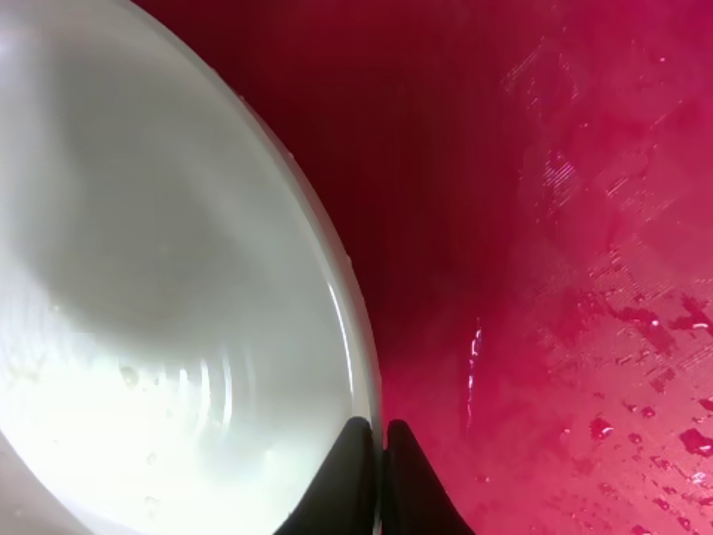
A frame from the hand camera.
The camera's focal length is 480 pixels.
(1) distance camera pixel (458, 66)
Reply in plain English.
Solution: Looking through the camera, pixel (458, 66) is about 9.2 centimetres away.
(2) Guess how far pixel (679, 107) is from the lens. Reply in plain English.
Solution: By my estimate, pixel (679, 107) is 8.0 centimetres from the camera.
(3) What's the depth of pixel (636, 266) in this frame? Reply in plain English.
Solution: Pixel (636, 266) is at a depth of 8.9 centimetres.
